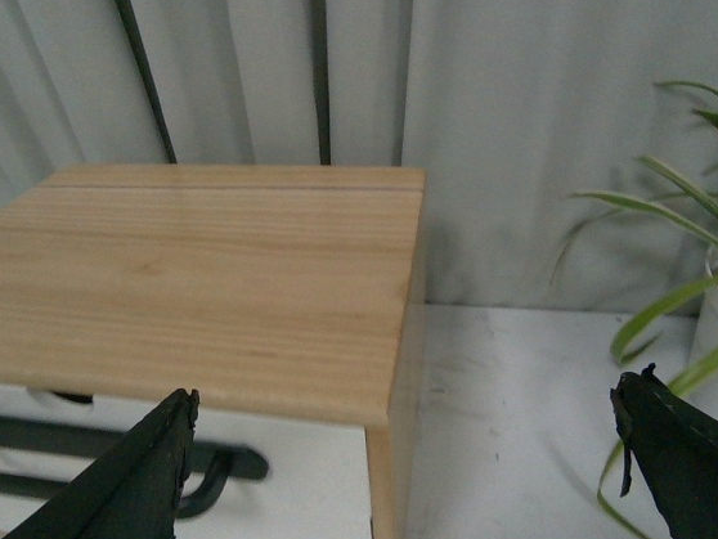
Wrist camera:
Q1. The handle at (5,444): less than 200 mm from camera?
A: Yes B: No
A1. B

Q2. How far away does pixel (595,175) sit from the point where this was shot?
A: 335 mm B: 161 mm C: 232 mm D: 482 mm
A2. D

Q3. Are the camera and pixel (451,115) separated by more than 360 mm?
A: Yes B: No
A3. A

Q4. What's the camera depth reading for pixel (305,155)?
A: 728 mm B: 501 mm
A4. B

